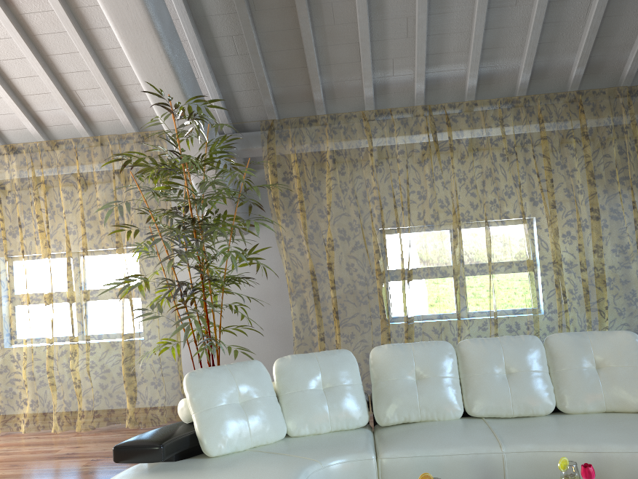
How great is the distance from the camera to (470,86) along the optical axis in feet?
17.6

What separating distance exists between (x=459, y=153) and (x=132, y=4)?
7990mm

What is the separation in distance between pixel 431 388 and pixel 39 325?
1219 cm

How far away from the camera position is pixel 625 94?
10.4 metres

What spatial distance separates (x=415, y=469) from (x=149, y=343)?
34.1 ft

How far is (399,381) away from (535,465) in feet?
2.66

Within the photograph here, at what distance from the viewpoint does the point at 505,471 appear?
116 inches

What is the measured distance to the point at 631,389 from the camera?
3308mm

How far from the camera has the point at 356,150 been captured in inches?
468

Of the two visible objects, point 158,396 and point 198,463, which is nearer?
point 198,463

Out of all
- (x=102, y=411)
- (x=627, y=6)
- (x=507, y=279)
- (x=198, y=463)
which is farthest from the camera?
(x=102, y=411)

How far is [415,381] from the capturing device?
11.4ft

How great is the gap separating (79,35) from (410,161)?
7.56 meters

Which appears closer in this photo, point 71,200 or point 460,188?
point 460,188

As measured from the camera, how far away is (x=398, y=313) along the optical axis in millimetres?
11303

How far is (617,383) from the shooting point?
3.34 m

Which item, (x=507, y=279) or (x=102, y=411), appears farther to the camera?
(x=102, y=411)

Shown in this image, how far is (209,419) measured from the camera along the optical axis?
123 inches

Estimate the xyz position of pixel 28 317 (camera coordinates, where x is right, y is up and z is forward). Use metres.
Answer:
(-6.14, -1.63, 13.60)

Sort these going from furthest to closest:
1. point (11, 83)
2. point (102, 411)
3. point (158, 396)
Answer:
point (102, 411), point (158, 396), point (11, 83)

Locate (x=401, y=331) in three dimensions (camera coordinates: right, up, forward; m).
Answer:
(1.36, -1.51, 10.60)

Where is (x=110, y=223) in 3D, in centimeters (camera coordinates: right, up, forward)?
(-433, 34, 1338)

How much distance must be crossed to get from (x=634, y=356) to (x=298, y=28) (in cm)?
321
